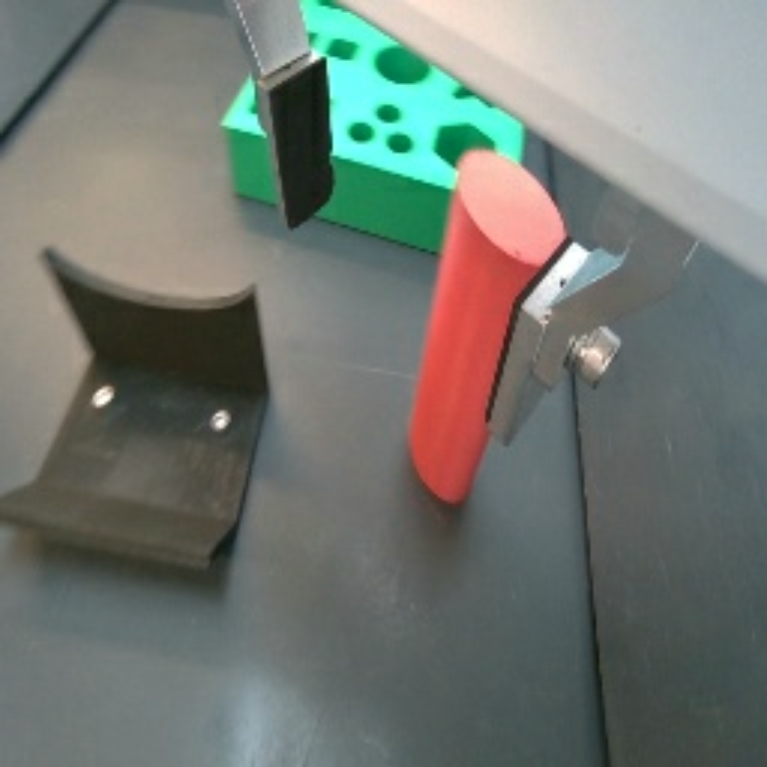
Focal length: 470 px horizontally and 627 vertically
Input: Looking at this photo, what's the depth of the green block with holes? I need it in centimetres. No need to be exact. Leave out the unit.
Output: 38
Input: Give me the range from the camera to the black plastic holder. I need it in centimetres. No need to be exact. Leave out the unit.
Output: 28
